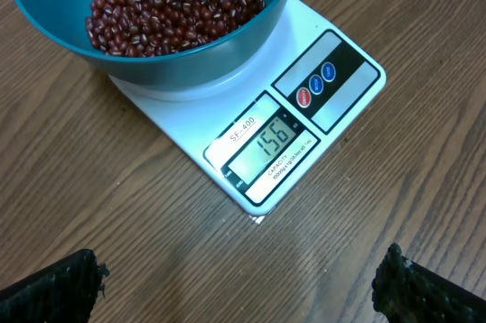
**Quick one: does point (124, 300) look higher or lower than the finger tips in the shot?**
Point (124, 300) is lower in the shot.

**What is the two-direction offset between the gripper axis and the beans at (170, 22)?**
Go 4.9 cm left and 7.1 cm up.

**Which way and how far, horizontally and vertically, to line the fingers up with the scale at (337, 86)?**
About 7.2 cm right and 2.7 cm up.

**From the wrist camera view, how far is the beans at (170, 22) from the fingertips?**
Around 17.2 cm to the beans at (170, 22).

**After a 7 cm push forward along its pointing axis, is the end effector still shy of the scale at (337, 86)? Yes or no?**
yes

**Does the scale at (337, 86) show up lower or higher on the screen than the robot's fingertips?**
The scale at (337, 86) is higher in the image.

